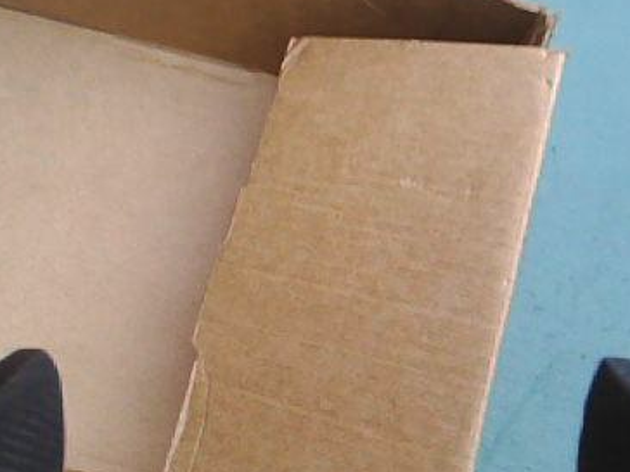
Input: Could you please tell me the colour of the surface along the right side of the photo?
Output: The surface on the right is blue.
Input: How far is the spot at 25,194 away from the surface at 122,393?
Output: 0.091 meters
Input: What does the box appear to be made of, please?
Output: Brown cardboard
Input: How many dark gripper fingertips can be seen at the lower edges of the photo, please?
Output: Two fingertips
Input: From the camera, how far is the surface at 397,289?
Output: 0.235 meters
